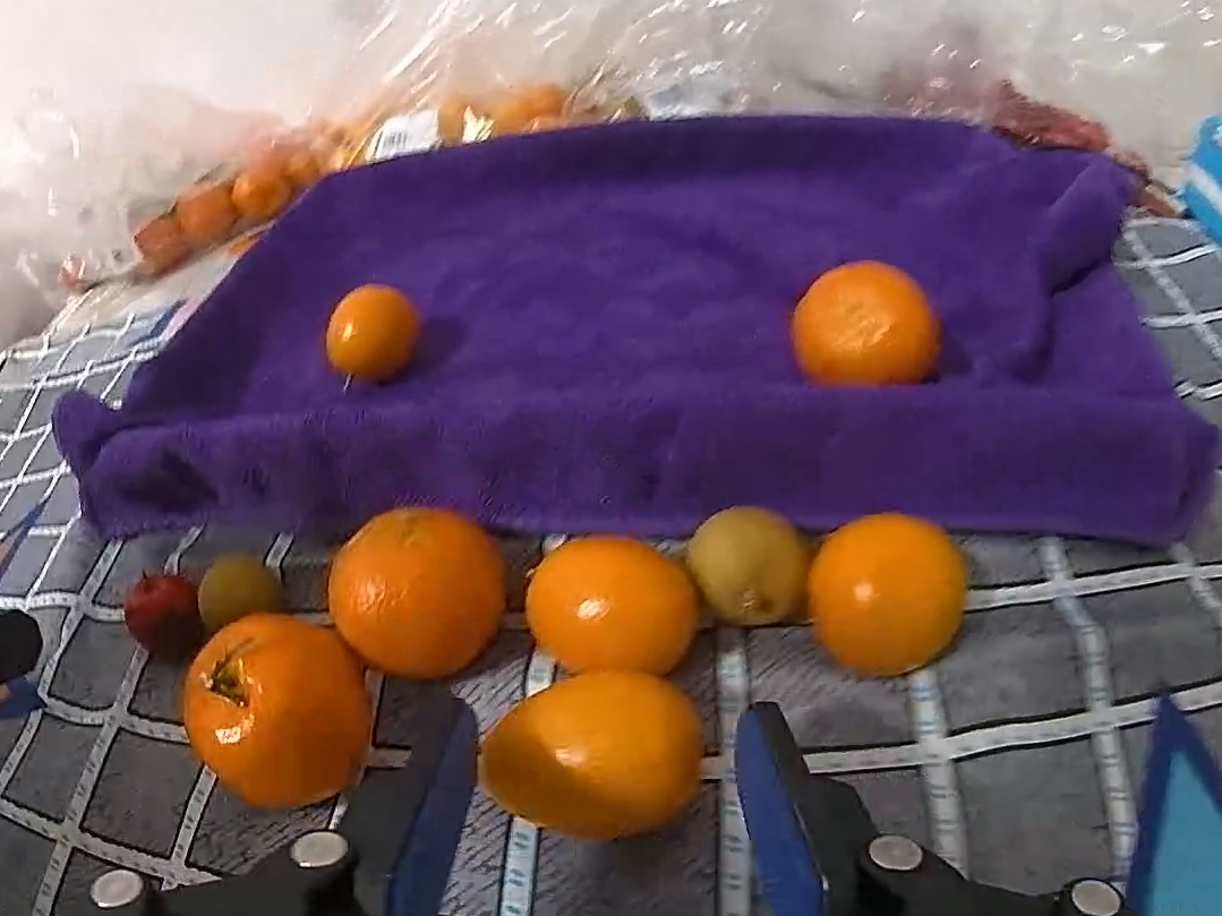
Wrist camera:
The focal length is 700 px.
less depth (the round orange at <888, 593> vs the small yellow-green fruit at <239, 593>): the round orange
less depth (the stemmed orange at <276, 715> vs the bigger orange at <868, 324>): the stemmed orange
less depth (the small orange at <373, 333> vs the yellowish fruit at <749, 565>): the yellowish fruit
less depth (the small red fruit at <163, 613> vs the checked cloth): the checked cloth
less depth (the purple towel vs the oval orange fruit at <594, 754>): the oval orange fruit
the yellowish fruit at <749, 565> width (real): 2.6cm
